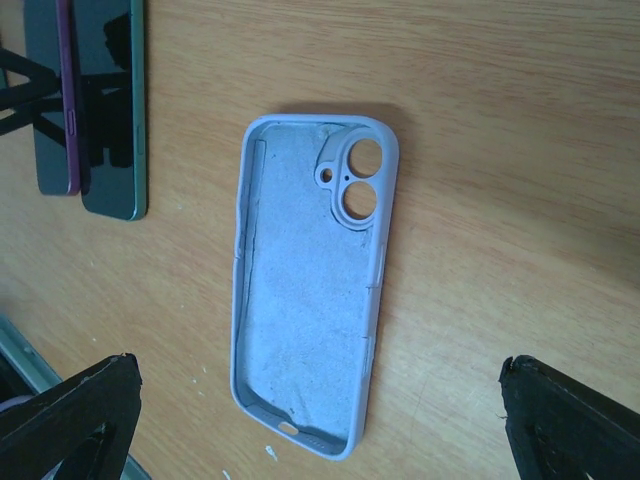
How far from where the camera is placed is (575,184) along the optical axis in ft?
0.411

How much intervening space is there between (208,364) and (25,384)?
0.272 m

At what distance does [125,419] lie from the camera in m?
0.088

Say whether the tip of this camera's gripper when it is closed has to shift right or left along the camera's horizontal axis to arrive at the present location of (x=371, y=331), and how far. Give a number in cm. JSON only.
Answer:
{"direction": "right", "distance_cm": 2.2}

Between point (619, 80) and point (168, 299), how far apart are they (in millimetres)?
242

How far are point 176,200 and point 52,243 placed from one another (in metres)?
0.170

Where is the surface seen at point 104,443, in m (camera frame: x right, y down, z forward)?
(-0.045, 0.044, 0.083)

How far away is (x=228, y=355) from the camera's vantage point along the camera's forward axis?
223 millimetres

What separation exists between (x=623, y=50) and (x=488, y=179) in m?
0.052

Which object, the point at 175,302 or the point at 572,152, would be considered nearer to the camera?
the point at 572,152

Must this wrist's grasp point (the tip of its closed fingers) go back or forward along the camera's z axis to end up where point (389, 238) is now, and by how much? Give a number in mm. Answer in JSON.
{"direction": "forward", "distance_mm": 67}

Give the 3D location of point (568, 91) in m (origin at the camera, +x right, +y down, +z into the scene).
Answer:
(0.080, -0.046, 0.124)

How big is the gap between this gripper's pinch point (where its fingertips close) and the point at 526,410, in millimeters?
46

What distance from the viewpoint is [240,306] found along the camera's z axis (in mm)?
204

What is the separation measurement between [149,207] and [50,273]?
0.159 meters

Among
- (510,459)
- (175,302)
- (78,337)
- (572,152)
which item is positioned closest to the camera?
(572,152)

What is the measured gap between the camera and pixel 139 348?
0.272 m

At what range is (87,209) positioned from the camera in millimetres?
277

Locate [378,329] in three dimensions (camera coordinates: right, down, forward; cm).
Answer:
(2.6, 4.0, 17.0)

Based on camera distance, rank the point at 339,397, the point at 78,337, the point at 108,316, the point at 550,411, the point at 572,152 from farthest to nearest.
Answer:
the point at 78,337
the point at 108,316
the point at 339,397
the point at 572,152
the point at 550,411

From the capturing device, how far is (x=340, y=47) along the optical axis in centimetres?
16.5

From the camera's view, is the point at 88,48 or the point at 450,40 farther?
the point at 88,48

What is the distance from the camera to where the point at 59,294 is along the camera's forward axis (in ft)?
1.084

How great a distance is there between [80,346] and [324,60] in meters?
0.299

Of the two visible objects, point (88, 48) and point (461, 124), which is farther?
point (88, 48)

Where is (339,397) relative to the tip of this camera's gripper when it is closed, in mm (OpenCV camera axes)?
(10, 40, 85)

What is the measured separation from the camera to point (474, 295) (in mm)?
146
